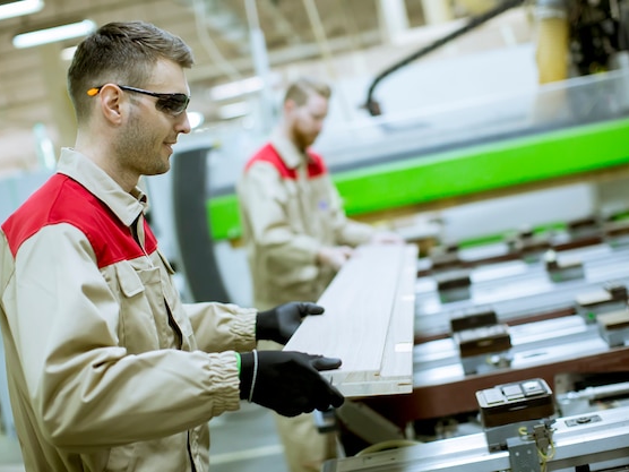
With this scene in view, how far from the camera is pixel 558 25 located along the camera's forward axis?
136 inches

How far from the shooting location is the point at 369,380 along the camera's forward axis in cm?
127

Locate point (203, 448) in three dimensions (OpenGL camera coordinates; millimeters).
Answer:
(-223, -426, -1496)

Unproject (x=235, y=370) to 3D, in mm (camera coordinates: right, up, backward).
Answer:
(-127, -218, -1207)

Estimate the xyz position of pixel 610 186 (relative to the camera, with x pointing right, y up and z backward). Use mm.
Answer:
(1646, 277, -4111)

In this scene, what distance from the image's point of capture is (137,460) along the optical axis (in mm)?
1281

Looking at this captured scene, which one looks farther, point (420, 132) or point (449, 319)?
point (420, 132)

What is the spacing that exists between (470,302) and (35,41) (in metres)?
5.57

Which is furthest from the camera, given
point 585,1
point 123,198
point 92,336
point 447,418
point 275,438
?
point 275,438

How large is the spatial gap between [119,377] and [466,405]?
0.92 m

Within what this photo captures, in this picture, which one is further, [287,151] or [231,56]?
[231,56]

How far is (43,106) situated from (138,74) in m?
14.5

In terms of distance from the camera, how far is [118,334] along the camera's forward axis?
1.28 meters

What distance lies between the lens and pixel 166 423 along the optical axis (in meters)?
1.14

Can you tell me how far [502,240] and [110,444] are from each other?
10.4 ft

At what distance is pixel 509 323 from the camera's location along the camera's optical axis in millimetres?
2189

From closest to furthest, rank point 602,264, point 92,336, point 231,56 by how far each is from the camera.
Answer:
point 92,336
point 602,264
point 231,56

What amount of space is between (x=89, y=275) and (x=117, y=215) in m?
0.20

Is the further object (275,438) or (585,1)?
(275,438)

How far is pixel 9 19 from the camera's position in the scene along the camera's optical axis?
10.3 meters

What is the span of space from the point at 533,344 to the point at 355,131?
76.6 inches

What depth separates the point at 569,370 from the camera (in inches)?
68.6

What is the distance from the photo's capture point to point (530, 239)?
3.33 m
